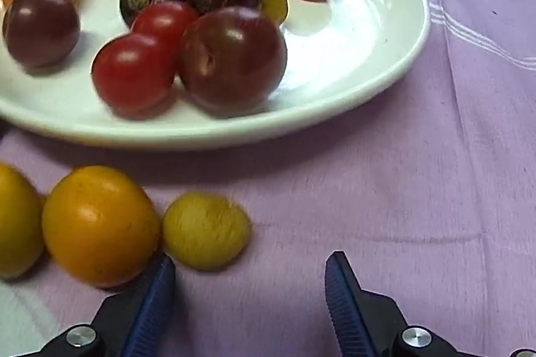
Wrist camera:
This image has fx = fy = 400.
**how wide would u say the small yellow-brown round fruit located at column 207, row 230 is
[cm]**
2.7 cm

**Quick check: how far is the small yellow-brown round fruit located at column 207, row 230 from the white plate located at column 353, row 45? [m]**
0.125 m

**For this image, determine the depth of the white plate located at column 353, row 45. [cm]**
18.9 cm

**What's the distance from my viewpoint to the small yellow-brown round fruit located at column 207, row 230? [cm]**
11.7 cm

